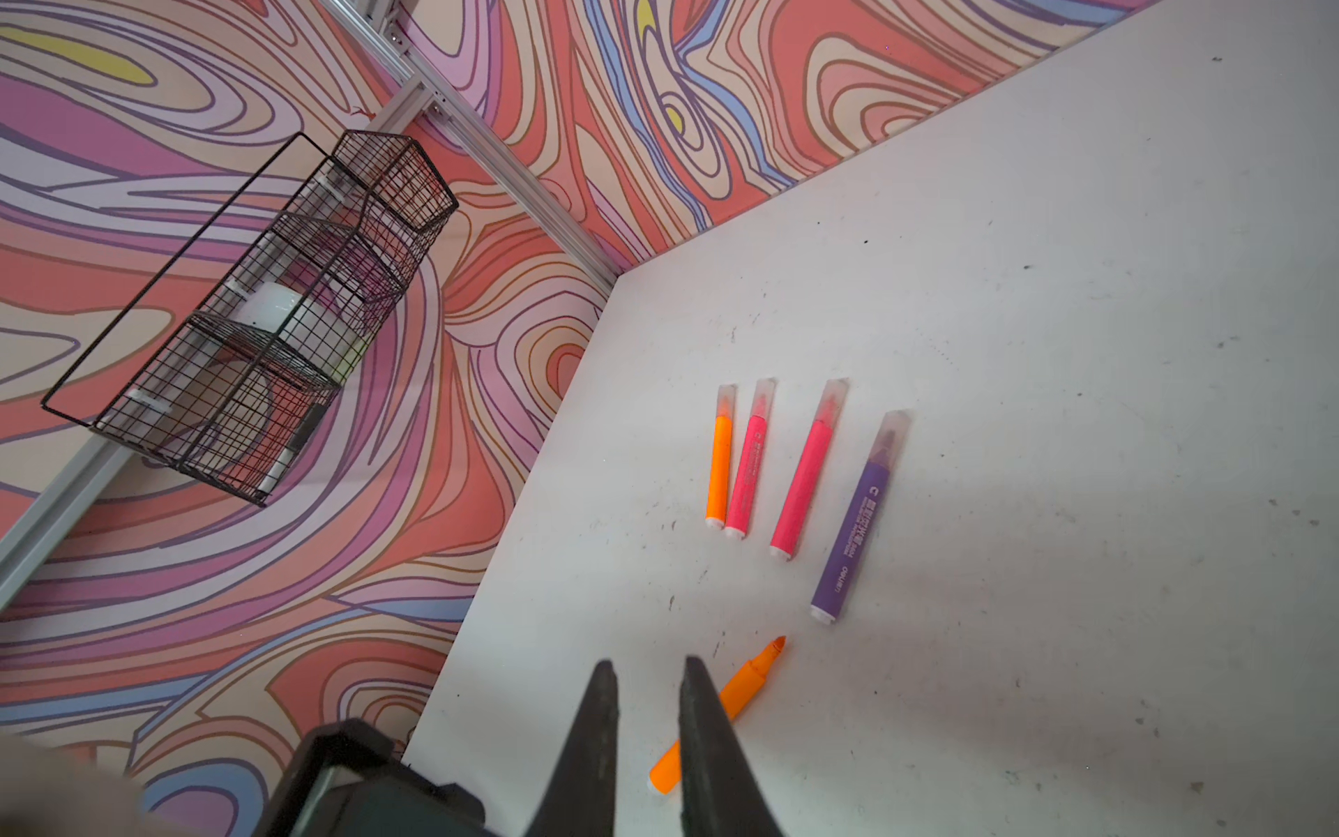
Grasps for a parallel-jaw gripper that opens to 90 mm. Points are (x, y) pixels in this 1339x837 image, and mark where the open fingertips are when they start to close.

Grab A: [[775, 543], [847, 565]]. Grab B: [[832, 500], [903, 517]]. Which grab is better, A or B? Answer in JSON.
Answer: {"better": "B", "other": "finger_hits_object"}

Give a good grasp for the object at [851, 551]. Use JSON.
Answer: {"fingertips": [[825, 539], [877, 555]]}

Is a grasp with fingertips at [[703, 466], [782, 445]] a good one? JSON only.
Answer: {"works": true}

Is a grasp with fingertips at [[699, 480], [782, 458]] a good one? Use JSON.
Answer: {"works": true}

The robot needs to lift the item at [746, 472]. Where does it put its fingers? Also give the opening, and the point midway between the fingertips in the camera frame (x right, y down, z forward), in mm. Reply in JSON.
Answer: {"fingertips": [[710, 460], [776, 441]], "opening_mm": 66, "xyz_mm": [82, 27, 405]}

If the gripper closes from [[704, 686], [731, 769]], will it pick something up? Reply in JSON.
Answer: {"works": false, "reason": "misses"}

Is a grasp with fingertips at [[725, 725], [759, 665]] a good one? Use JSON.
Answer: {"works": false, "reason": "finger_hits_object"}

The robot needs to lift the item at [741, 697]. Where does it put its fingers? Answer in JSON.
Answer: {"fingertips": [[749, 649], [779, 698]]}

